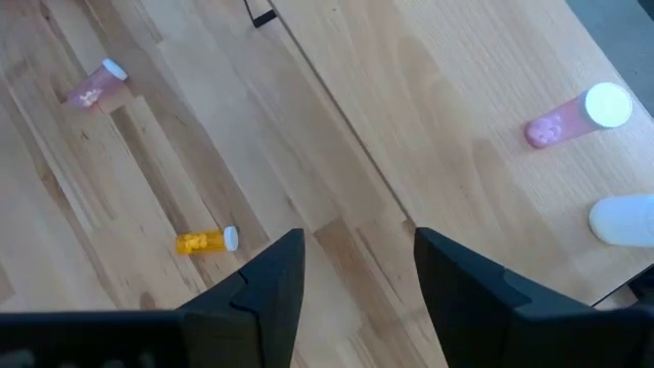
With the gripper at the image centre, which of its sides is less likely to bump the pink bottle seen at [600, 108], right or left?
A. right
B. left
B.
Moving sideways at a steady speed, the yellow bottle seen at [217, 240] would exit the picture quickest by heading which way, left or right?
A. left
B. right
A.
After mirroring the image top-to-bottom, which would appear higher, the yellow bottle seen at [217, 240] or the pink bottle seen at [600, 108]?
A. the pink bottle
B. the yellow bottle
B.
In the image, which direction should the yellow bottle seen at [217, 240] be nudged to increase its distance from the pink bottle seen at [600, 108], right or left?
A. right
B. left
B.
